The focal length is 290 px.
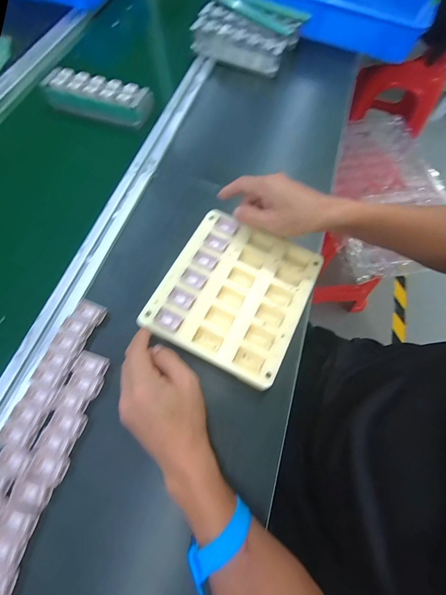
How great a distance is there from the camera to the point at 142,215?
0.446 meters

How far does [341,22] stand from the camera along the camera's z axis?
614 mm

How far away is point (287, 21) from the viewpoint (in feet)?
2.017

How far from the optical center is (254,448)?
0.351 m

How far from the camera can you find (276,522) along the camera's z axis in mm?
370

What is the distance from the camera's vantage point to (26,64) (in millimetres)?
658

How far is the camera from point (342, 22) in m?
0.613

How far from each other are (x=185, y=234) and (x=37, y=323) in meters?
0.235

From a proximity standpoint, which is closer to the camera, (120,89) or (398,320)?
(120,89)

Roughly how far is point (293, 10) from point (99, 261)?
690 mm

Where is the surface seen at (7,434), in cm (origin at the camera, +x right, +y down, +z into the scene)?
(-23.1, 14.7, 30.6)

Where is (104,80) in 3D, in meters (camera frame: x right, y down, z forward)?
(-0.219, -0.399, 0.528)

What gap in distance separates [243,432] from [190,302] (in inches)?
6.93

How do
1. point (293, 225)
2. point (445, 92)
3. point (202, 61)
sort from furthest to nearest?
point (445, 92) > point (202, 61) > point (293, 225)

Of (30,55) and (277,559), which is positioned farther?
(30,55)

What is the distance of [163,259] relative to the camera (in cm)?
42.9

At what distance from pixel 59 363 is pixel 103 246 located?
0.567 ft

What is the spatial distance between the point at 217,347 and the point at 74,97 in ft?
1.763

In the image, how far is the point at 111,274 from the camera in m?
0.402

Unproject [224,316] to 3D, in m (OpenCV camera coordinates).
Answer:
(0.002, 0.024, 0.359)

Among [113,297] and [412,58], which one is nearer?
[113,297]

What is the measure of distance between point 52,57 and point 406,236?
840mm

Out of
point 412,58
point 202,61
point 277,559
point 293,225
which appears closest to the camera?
point 277,559
